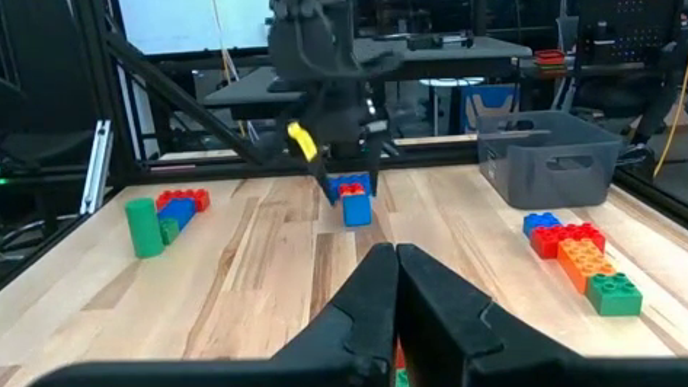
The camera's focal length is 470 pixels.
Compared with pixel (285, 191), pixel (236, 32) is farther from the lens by 2.39 m.
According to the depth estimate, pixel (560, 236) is 0.47 m from the camera.
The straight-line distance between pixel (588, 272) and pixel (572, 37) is 2.34 m.
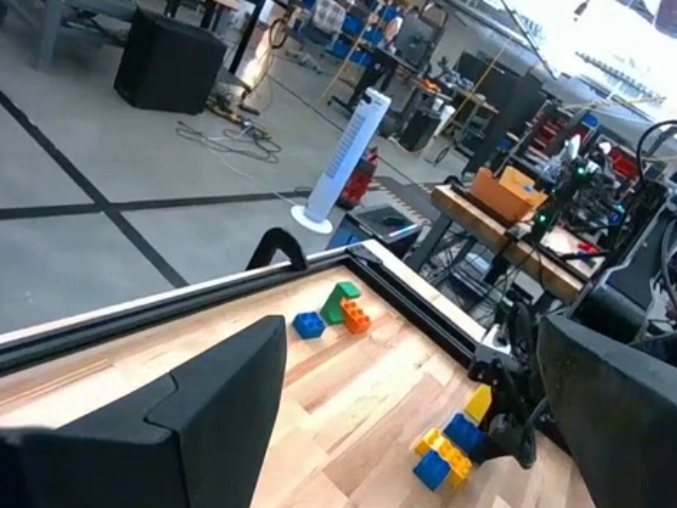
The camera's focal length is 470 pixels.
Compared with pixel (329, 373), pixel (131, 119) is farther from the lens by 2.54 m.
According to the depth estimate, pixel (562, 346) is 0.09 m from the camera.
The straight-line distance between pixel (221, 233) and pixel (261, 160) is 1.31 m.
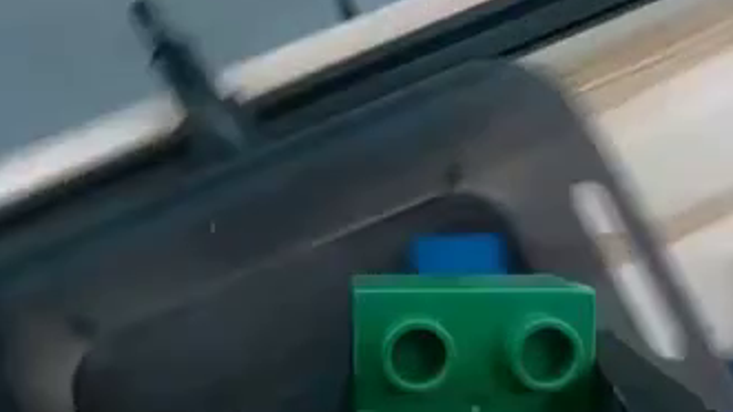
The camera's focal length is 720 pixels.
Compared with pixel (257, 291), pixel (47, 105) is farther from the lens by 1.01 m.
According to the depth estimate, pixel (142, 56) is 1.31 m from the camera.
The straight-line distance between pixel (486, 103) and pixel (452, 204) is 0.07 m.
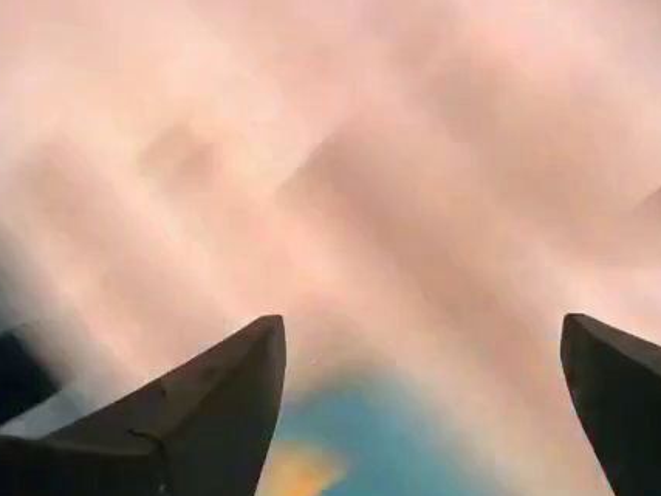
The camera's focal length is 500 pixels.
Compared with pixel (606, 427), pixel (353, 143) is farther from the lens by 0.12 m.
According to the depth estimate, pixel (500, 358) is 0.20 m from the camera.
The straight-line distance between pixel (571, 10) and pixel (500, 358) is 0.13 m.
